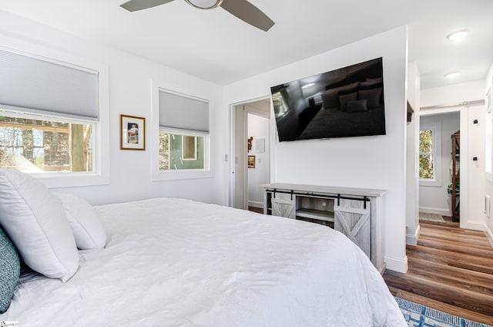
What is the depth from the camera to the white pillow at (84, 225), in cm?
113.1
